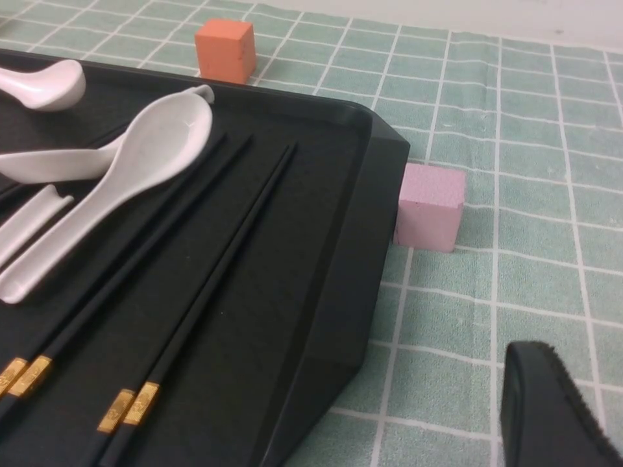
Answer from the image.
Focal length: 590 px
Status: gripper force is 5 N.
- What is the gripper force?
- The gripper force is 5 N.
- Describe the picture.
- A black tray holding white spoons and black chopsticks sits on a pale green grid-patterned surface, with an orange block and a pink block nearby.
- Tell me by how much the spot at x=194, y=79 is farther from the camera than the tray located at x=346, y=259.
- 164 mm
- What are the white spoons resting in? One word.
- Tray
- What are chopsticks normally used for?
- They are used for picking up and eating food.
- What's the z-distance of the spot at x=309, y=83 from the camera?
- 498 mm
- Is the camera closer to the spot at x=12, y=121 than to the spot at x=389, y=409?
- no
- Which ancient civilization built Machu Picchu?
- Machu Picchu was built by the Inca civilization.
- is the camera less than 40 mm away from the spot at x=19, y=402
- no
